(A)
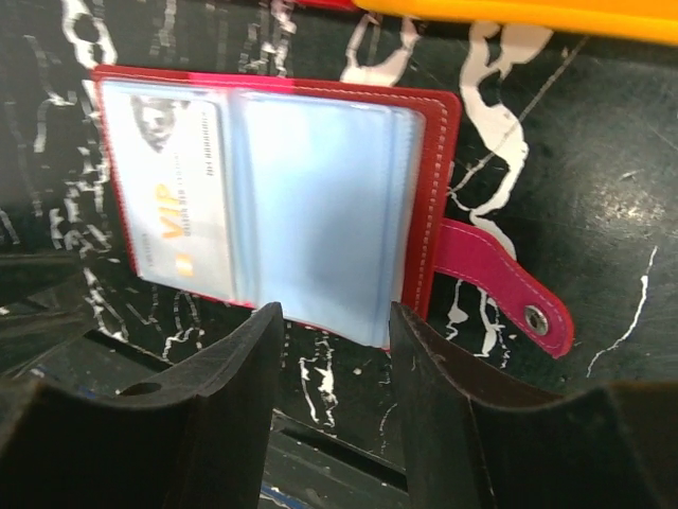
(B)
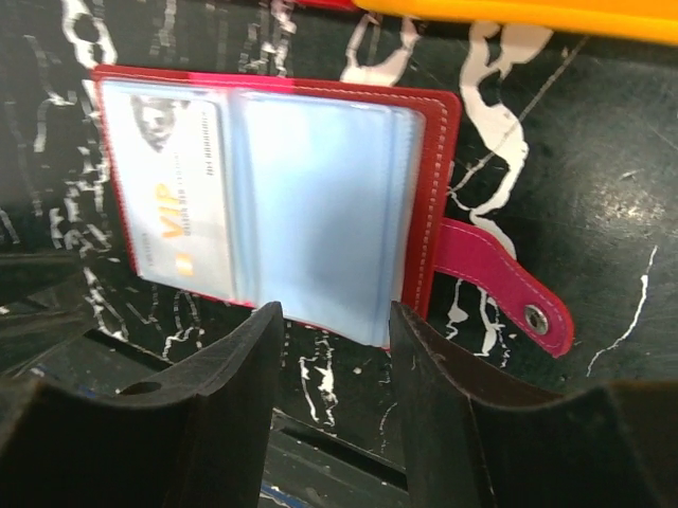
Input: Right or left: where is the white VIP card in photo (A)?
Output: left
